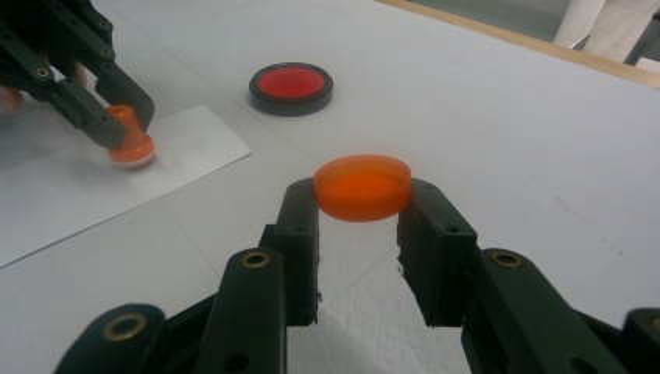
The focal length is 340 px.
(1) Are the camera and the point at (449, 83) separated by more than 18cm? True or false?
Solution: true
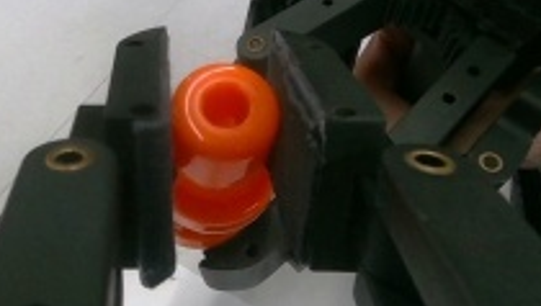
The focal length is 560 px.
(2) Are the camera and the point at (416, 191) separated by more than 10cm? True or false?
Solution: false
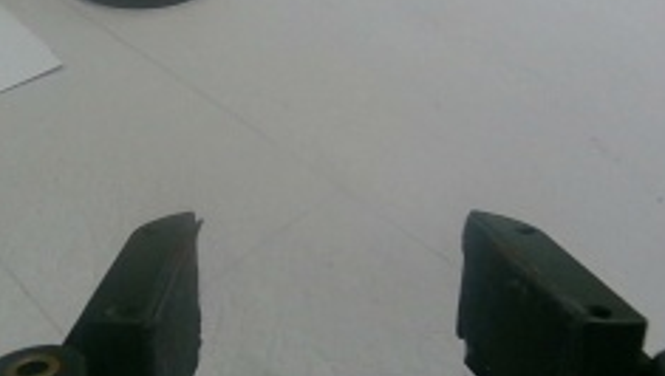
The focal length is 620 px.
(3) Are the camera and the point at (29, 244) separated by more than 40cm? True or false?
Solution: false
